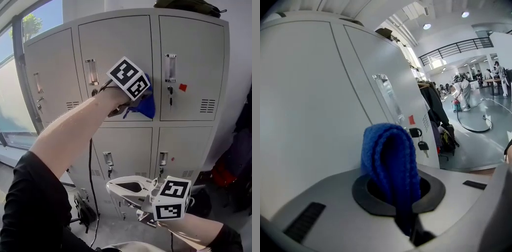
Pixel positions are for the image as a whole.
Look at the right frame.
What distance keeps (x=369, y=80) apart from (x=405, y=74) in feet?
0.601

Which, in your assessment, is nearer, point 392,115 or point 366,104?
point 366,104

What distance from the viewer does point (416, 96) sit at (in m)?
0.261

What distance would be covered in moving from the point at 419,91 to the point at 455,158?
1.485m

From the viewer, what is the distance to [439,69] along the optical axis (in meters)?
3.939

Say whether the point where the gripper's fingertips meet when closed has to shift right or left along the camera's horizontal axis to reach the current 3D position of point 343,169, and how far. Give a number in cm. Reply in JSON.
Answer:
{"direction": "left", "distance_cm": 6.8}

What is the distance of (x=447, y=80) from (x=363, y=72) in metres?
7.159

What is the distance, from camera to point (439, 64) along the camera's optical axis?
3.574m

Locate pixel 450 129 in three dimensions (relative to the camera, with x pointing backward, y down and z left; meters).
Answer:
(-1.204, 0.080, -1.331)

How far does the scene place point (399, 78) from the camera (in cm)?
18.5

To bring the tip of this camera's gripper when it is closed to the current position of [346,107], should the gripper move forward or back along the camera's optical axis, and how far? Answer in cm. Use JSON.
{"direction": "back", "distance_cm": 2.6}

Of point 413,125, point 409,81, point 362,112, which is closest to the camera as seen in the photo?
point 362,112

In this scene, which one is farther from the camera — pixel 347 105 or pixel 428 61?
pixel 428 61

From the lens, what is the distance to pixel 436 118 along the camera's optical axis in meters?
0.955

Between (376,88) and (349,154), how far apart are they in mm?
106

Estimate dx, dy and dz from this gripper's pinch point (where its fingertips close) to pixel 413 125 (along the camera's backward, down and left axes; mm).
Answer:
(-91, -53, -57)

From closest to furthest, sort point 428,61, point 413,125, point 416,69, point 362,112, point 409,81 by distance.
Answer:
1. point 362,112
2. point 413,125
3. point 409,81
4. point 416,69
5. point 428,61

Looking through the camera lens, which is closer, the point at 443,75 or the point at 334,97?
the point at 334,97

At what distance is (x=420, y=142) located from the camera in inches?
6.00

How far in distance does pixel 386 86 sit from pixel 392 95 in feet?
0.072

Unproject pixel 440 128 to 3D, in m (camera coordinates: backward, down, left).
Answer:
(-1.311, 0.049, -1.131)

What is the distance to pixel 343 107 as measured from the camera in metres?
0.080

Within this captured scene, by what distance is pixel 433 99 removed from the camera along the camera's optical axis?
906 mm

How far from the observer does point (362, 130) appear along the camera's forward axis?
0.304 ft

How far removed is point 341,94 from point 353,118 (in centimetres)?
3.2

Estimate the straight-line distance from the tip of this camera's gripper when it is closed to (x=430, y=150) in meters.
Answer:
0.261

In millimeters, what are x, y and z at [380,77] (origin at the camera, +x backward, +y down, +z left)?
(-131, -95, 12)
